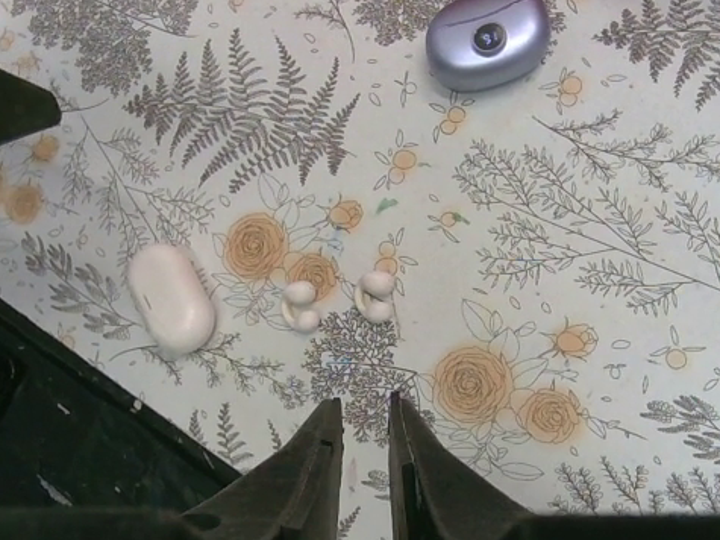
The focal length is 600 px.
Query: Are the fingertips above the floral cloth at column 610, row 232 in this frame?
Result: No.
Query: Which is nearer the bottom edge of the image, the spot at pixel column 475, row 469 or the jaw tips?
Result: The spot at pixel column 475, row 469 is closer to the bottom edge than the jaw tips.
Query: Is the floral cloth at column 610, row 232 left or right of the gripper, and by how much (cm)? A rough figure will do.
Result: Looks like 12 cm right.
